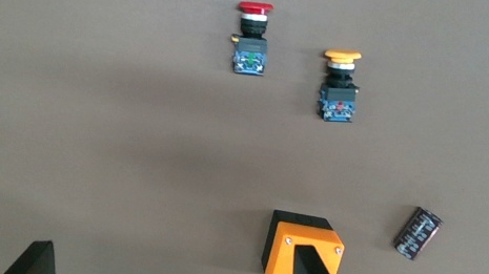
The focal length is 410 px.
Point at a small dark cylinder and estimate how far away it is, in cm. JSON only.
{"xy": [418, 232], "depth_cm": 50.2}
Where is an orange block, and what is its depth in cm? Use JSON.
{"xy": [283, 260], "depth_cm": 46.2}
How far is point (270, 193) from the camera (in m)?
0.506
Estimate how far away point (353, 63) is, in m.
0.472
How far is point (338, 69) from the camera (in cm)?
45.2
